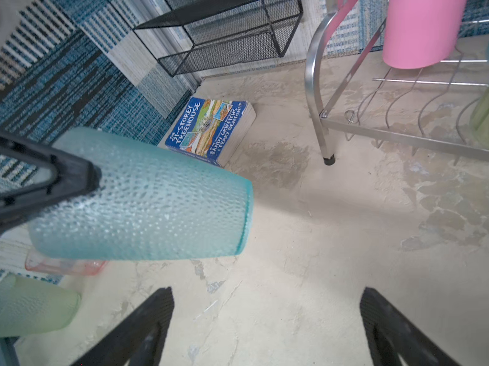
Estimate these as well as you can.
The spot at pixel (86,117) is 12.8 centimeters above the table.
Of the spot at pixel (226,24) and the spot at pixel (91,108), the spot at pixel (91,108) is higher.
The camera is 25.5 centimeters above the table.
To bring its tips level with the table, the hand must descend 15.8 centimeters.
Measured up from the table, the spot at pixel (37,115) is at 18.6 centimeters.
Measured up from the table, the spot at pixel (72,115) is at 14.8 centimeters.
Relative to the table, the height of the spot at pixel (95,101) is 13.6 centimeters.
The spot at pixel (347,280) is 0.0 centimeters above the table.
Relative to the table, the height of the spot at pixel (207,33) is 10.0 centimeters.
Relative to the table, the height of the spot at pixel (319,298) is 0.0 centimeters.
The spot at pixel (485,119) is 7.1 centimeters above the table.
